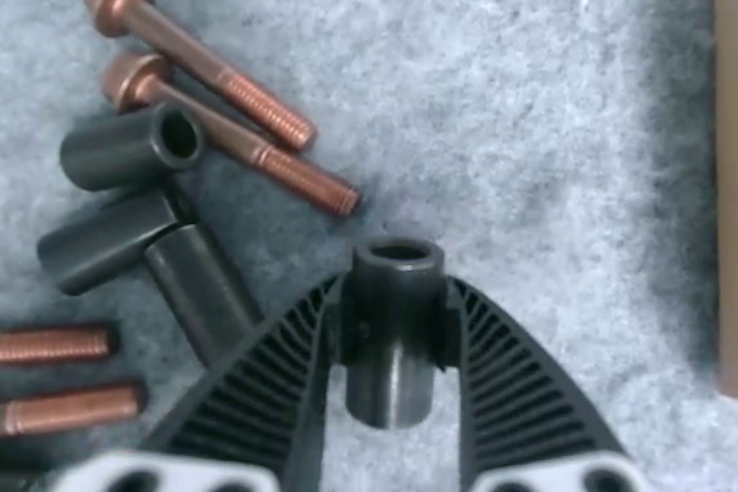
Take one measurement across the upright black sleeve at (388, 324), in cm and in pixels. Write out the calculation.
True size: about 3.9 cm
Opposite edges: (376, 427), (399, 238)
Size in the image = sqrt((399 - 376)^2 + (427 - 238)^2) = 190 px
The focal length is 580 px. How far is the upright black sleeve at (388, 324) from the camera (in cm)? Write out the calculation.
Distance = focal length * true size / size in the image = 580 * 3.9 / 190 = 11.9 cm
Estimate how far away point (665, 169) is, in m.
0.157
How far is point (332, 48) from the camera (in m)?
0.165
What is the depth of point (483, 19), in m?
0.168
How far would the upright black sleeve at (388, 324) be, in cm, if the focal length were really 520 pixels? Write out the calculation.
Distance = focal length * true size / size in the image = 520 * 3.9 / 190 = 10.7 cm
